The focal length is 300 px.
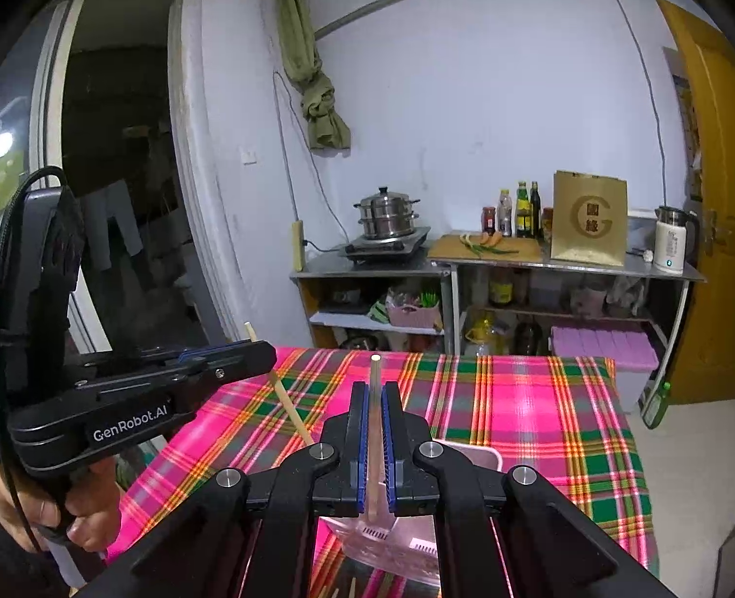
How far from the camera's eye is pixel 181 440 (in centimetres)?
44.3

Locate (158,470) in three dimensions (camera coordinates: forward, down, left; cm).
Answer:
(37.2, 29.7, 37.5)

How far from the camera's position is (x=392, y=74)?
1227 mm

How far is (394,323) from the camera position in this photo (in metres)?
1.30

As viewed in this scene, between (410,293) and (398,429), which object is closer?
(398,429)

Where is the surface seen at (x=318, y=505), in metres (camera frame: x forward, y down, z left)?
(0.060, 0.050, 0.012)

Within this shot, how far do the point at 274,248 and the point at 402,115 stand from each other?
3.031ft

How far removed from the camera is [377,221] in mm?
1280

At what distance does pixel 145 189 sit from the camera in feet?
6.93

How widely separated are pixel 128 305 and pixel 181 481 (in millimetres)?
2749

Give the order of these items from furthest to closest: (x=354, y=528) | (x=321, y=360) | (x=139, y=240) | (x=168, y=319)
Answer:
(x=168, y=319) > (x=139, y=240) > (x=321, y=360) > (x=354, y=528)

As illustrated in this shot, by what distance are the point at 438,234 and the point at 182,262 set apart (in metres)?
2.53

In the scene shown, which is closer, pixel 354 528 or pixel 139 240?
pixel 354 528

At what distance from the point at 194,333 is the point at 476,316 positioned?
2.31m

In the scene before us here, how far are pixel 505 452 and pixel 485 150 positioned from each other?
52.13 inches

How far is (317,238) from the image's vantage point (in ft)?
5.00

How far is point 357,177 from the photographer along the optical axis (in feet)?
5.13

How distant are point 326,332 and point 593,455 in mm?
1436

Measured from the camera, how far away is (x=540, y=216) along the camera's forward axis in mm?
1195

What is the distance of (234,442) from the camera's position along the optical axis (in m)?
0.44

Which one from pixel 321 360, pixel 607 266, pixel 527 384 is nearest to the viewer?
pixel 527 384

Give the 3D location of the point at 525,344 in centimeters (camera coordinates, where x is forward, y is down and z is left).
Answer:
(139.3, 22.5, -81.7)
